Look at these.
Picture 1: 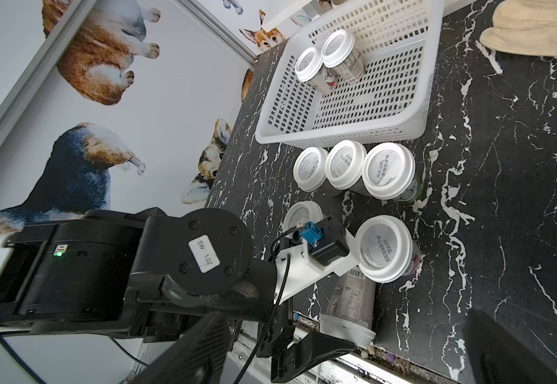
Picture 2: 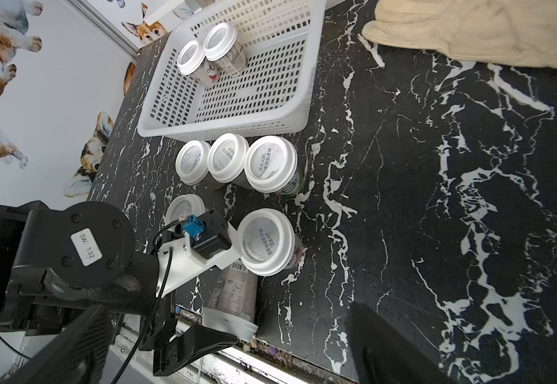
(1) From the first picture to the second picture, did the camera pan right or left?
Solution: Right
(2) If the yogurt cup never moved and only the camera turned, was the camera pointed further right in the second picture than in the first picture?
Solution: Yes
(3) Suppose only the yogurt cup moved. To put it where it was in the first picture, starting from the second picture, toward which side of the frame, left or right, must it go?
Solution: Right
